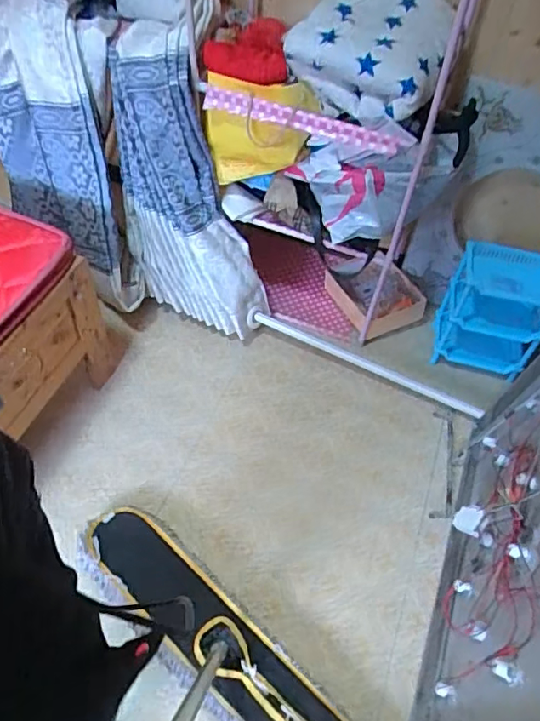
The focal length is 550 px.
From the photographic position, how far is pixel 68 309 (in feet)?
3.857

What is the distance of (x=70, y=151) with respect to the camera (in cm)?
132.8

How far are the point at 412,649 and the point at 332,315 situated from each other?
0.927 m

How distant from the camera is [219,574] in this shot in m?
1.187

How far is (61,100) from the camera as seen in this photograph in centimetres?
125.7

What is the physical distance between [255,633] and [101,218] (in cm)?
100.7

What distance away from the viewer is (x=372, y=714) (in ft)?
3.461

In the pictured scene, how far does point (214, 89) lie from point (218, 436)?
2.722 ft

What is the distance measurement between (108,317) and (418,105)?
38.79 inches

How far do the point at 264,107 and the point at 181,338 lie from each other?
65.3 cm

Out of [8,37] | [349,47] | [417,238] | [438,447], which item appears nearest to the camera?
[8,37]

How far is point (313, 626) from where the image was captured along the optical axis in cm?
114.9

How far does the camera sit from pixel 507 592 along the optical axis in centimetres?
97.9

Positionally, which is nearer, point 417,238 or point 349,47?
point 349,47

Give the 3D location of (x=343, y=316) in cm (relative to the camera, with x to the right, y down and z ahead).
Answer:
(22.2, -13.4, 166.1)

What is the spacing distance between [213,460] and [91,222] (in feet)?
2.205

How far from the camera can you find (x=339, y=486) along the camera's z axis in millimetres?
1351

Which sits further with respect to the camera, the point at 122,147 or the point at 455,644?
the point at 122,147

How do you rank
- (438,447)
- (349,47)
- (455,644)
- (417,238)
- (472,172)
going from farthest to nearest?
(417,238), (472,172), (438,447), (349,47), (455,644)

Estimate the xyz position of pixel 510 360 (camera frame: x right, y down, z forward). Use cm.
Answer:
(70.9, 0.0, 160.5)

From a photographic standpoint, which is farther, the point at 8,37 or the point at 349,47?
the point at 349,47

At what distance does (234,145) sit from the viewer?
134.2 cm

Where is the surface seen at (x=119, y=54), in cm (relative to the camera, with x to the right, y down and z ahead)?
(-33.8, -68.7, 123.4)
